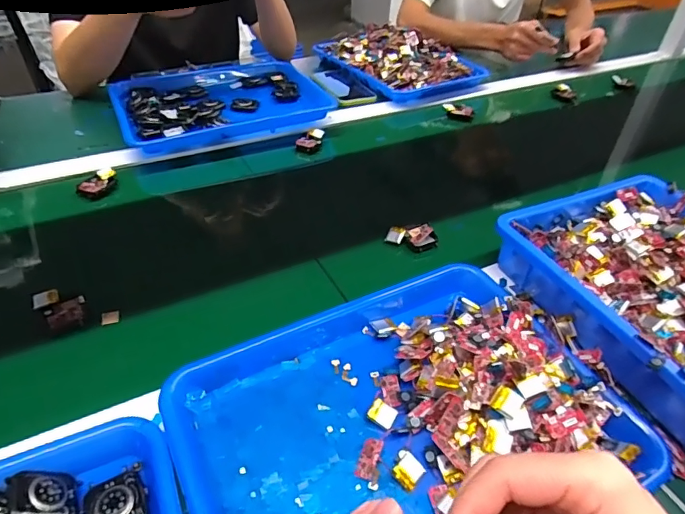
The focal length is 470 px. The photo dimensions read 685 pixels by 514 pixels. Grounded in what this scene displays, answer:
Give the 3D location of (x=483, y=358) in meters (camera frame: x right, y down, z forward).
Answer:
(0.112, 0.081, 0.372)

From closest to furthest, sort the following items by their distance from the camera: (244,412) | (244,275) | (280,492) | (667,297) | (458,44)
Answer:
(280,492) → (244,412) → (667,297) → (458,44) → (244,275)

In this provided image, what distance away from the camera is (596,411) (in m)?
0.377

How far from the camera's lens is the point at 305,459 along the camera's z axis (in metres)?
0.352

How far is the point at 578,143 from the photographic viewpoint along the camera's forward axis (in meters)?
1.281

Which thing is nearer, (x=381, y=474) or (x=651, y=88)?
(x=381, y=474)

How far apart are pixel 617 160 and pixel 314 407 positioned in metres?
1.273

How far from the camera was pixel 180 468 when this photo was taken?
0.322 metres

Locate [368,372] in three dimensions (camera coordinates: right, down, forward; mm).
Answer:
(23, 103, 415)

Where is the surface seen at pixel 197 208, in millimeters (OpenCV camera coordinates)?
(-299, -100, 959)

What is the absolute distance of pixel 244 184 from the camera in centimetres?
97.1

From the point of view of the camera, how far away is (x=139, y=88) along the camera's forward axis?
30.98 inches

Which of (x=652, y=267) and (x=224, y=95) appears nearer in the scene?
(x=652, y=267)

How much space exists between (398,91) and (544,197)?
0.710 metres

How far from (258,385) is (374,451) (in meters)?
0.112

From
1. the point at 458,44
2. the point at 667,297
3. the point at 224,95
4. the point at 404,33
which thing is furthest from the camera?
the point at 458,44

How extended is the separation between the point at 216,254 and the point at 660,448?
103.4 cm

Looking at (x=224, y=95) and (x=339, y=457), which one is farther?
(x=224, y=95)

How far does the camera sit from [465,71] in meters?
0.884

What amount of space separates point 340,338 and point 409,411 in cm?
9.5

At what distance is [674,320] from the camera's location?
425 millimetres

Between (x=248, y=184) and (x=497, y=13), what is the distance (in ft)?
2.592

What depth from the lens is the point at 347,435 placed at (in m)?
0.369
